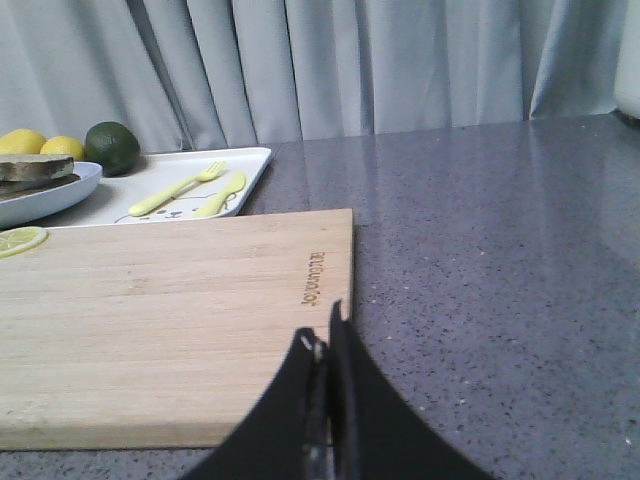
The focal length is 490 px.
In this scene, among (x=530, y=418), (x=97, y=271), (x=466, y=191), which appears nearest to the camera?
(x=530, y=418)

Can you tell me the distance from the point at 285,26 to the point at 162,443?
63.0 centimetres

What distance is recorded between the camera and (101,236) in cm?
42.0

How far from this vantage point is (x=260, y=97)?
754 mm

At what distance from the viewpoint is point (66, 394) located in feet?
0.78

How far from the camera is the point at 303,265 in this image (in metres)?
0.33

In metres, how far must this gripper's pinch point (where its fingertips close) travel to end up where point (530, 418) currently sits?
0.14

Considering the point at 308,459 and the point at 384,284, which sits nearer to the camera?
the point at 308,459

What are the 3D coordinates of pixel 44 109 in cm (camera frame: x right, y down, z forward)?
(-42.2, -18.4, 77.0)

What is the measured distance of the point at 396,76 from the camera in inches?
28.46

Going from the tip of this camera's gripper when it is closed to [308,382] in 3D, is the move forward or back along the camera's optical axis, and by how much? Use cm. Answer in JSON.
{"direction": "back", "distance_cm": 3.0}

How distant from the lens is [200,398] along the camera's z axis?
0.734ft

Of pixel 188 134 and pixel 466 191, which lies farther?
pixel 188 134

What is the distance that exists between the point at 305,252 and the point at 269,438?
281 mm

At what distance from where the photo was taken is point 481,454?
0.20 m

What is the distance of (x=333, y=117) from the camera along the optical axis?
2.523 ft

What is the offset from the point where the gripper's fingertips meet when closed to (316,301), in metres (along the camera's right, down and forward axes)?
(-0.003, 0.011, 0.172)

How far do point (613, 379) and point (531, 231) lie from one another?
17.3 cm

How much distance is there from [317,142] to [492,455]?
1.969 ft

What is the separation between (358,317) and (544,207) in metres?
0.23

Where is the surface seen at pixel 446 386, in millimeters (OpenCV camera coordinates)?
(62, 76, 238)

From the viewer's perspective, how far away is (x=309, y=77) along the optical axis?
29.05 inches

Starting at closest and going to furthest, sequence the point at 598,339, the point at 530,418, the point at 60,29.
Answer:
the point at 530,418
the point at 598,339
the point at 60,29

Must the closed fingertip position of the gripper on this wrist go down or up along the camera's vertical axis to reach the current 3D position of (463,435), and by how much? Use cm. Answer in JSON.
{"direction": "down", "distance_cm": 5.6}

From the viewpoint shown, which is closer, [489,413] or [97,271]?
[489,413]

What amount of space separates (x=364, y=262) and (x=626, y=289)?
16.5 cm

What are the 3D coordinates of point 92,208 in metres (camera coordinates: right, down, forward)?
(-0.245, -0.022, 0.540)
